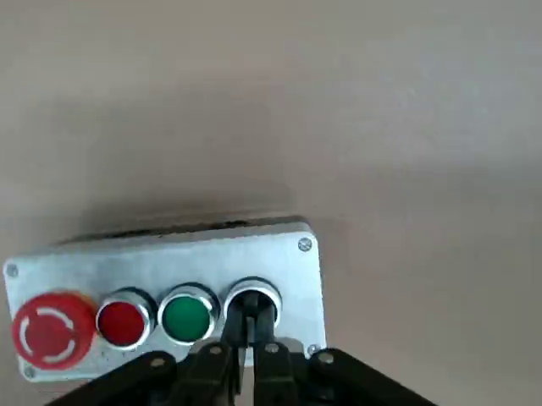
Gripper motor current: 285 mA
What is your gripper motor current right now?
285 mA
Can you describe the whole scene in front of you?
A silver panel with screws at its corners sits on a plain, beige-grey surface. It holds a row of round controls, including a big red one with white curved marks, a smaller red one and a green one. My black gripper reaches in from the bottom and partly covers the control at the right end of the row.
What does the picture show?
It shows a silver control panel with coloured buttons on a plain beige-grey surface, with my black gripper in front of it.
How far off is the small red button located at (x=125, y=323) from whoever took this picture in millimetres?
162 mm
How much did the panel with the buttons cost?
I can't tell from the photo.
